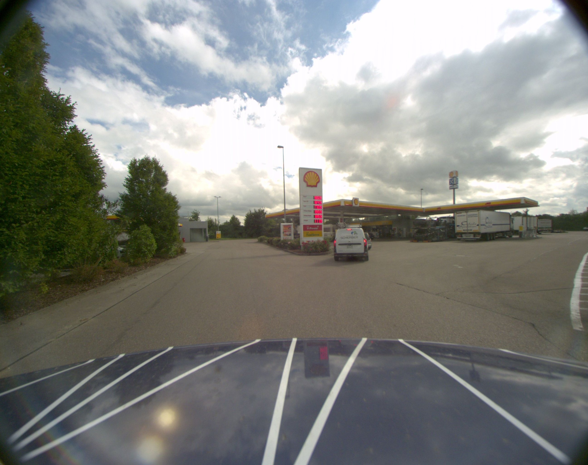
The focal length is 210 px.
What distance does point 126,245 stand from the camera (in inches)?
385

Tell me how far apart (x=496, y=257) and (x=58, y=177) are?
17837 millimetres

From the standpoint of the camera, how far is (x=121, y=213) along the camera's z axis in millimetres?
10700

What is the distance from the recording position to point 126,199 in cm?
1054

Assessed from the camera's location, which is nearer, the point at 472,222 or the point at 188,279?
the point at 188,279

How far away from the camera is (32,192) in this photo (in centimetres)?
326

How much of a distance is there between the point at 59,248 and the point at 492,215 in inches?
1544

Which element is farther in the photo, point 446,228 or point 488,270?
point 446,228

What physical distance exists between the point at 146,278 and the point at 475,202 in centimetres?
4252

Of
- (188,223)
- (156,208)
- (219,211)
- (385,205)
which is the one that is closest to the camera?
(156,208)

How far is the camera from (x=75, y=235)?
162 inches

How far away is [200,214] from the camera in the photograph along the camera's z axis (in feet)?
206

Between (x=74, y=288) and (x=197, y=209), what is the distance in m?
62.0

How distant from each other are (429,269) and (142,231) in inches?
501

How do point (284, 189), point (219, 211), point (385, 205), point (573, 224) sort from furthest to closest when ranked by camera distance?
point (573, 224) → point (219, 211) → point (385, 205) → point (284, 189)

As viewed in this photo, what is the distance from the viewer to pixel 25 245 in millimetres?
3272

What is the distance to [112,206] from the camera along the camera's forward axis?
7.14 meters

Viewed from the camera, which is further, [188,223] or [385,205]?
[188,223]

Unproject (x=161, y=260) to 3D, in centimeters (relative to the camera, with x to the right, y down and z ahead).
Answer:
(-764, 149, 1179)

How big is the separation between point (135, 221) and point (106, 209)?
5.34m

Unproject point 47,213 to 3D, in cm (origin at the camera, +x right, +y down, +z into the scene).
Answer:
(-443, -39, 370)

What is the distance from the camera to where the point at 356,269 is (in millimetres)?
9225

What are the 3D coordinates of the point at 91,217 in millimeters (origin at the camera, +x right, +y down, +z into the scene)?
(-4872, -414, 4945)
